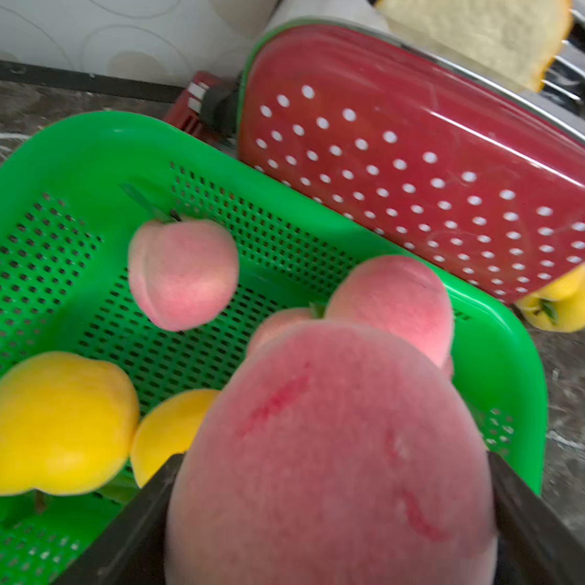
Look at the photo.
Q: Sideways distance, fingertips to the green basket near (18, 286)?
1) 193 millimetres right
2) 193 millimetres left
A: 2) 193 millimetres left
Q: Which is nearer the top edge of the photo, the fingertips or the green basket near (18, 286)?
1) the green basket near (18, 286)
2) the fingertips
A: 1) the green basket near (18, 286)
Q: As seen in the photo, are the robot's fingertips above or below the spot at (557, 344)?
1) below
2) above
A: 1) below
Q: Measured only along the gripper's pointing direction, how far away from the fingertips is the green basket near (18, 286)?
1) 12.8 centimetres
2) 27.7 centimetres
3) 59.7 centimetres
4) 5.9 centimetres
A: 1) 12.8 centimetres
